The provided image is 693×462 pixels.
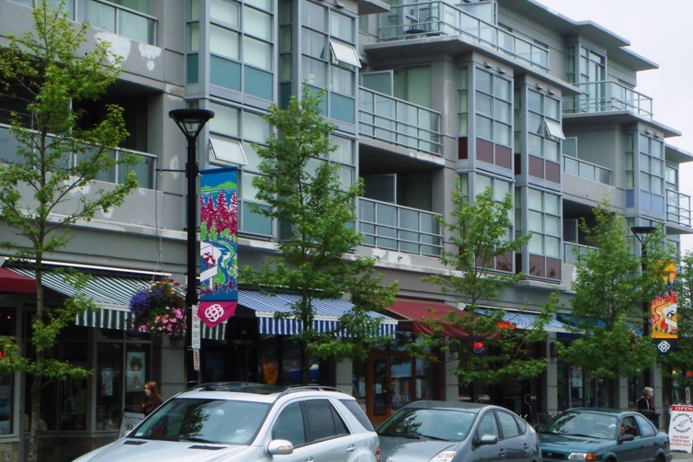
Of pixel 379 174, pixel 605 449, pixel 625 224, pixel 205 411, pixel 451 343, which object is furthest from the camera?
pixel 625 224

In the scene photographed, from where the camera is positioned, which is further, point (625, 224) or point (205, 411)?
point (625, 224)

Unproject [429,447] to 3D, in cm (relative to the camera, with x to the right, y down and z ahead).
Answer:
(126, 328, 1723)

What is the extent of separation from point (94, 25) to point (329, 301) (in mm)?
7629

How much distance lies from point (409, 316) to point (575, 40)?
1991 cm

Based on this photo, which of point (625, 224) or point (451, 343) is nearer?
point (451, 343)

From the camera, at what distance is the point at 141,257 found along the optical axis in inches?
905

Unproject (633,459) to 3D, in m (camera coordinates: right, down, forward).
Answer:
(5.68, 4.53, 22.58)

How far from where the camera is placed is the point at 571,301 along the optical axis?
34.0 metres

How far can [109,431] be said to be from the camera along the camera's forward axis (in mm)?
22960

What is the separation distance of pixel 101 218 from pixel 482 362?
33.1ft

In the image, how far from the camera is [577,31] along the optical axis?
44.3 meters

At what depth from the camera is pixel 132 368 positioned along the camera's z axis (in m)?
23.6

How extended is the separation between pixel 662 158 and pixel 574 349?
16.7 m

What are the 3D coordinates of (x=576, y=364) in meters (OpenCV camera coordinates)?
(6.79, 3.93, 33.68)

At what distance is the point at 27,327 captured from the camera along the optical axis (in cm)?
2151

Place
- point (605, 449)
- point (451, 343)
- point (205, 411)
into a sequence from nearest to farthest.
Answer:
point (205, 411) < point (605, 449) < point (451, 343)

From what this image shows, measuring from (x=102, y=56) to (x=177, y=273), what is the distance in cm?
900

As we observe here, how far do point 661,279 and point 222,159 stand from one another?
50.4 ft

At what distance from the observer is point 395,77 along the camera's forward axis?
114 feet

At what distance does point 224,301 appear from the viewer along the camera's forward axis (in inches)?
722

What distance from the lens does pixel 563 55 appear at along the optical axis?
4457 cm
